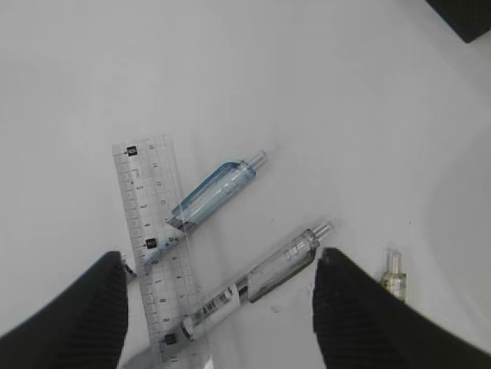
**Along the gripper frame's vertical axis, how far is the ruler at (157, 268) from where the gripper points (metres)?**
Down: 0.065 m.

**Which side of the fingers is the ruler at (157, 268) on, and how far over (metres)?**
Left: 0.031 m.

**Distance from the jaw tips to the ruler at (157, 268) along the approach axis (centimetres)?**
8.5 cm.

